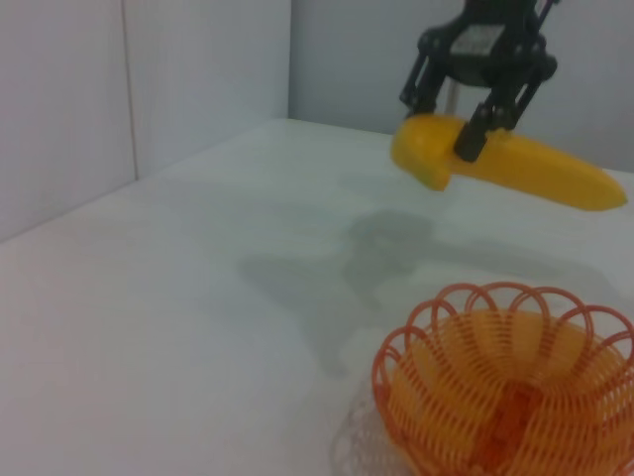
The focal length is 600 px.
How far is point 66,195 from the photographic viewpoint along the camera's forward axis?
553 millimetres

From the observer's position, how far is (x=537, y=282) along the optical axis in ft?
1.58

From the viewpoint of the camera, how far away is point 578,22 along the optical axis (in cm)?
78.9

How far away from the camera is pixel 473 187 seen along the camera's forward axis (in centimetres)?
67.7

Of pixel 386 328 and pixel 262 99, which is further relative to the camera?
pixel 262 99

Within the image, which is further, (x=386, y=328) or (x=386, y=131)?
(x=386, y=131)

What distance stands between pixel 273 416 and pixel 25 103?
338 millimetres

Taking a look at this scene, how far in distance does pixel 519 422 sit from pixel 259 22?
2.235 ft

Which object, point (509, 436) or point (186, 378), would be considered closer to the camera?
point (509, 436)

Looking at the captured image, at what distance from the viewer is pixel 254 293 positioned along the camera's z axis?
443 millimetres

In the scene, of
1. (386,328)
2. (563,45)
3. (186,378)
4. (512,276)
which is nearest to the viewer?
(186,378)

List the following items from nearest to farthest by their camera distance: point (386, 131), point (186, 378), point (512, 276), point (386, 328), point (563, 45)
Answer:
point (186, 378), point (386, 328), point (512, 276), point (563, 45), point (386, 131)

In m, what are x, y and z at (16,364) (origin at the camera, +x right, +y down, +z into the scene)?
(-0.171, 0.072, 0.354)

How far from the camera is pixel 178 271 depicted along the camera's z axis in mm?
467

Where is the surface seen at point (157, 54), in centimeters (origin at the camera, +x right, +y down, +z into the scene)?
(-16.1, -19.7, 63.9)

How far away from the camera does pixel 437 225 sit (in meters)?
0.57

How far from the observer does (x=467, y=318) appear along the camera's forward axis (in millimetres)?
355

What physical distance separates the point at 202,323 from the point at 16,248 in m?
0.19

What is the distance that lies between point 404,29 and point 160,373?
68.5 centimetres

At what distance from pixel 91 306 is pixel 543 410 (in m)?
0.29

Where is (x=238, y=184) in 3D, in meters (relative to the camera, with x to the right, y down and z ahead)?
(-0.078, -0.060, 0.650)

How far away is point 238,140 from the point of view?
2.656 feet

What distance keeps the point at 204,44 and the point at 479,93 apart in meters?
0.40
